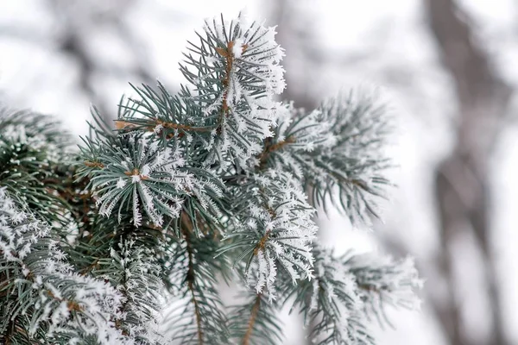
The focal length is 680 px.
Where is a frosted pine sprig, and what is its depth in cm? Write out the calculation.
Location: (236, 84)
Edge pixels: (230, 21), (243, 163)
Apparent size = sqrt((243 - 230)**2 + (163 - 21)**2) = 143 px
True size ~ 8.9 cm
Depth = focal length * true size / apparent size = 680 * 8.9 / 143 = 42.3 cm
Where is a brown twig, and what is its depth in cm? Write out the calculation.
Location: (273, 148)
Edge pixels: (259, 159), (293, 135)
Apparent size = sqrt((293 - 259)**2 + (159 - 135)**2) = 42 px
True size ~ 3.0 cm
Depth = focal length * true size / apparent size = 680 * 3.0 / 42 = 48.6 cm
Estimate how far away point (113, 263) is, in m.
0.435
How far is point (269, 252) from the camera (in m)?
0.423
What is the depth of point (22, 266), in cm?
40.6
